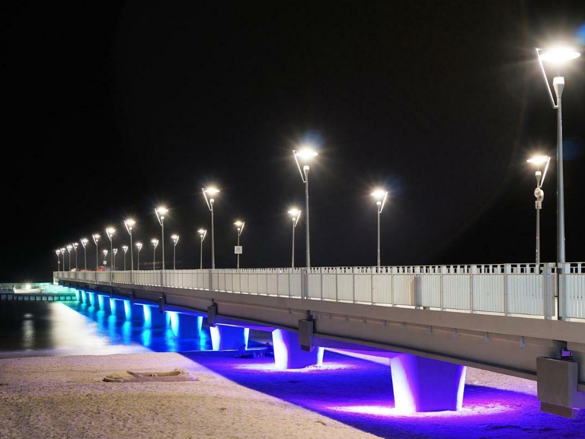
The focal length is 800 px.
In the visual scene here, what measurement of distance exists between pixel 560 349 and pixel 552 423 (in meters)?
11.3

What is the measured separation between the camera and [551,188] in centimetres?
7556

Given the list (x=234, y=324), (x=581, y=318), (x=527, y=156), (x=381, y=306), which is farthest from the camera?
(x=527, y=156)

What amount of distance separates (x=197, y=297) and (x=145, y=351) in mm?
13411

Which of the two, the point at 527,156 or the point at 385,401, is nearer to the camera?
the point at 385,401

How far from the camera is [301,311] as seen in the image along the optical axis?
28.5m

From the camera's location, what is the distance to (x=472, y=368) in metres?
38.8

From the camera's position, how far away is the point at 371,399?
29.8 m

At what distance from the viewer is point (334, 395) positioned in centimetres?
3095

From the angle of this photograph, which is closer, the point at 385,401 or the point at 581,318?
the point at 581,318

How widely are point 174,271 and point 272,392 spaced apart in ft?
74.4

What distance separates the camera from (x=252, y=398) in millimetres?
28052

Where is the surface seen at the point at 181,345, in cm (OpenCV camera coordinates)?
(-853, 968, 6206)

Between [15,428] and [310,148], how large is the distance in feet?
55.8

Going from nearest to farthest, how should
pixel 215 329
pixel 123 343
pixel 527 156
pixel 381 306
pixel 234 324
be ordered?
pixel 381 306 → pixel 234 324 → pixel 215 329 → pixel 123 343 → pixel 527 156

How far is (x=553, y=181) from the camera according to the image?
76613 mm

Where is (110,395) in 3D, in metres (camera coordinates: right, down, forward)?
(-5.75, 5.55, 25.48)

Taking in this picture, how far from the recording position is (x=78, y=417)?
806 inches

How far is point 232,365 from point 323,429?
2075cm

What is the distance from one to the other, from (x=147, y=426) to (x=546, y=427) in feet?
41.1

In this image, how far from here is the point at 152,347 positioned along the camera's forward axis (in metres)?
59.1

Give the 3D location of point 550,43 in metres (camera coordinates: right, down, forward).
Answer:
(5.33, -3.64, 16.48)

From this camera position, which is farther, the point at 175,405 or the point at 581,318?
the point at 175,405
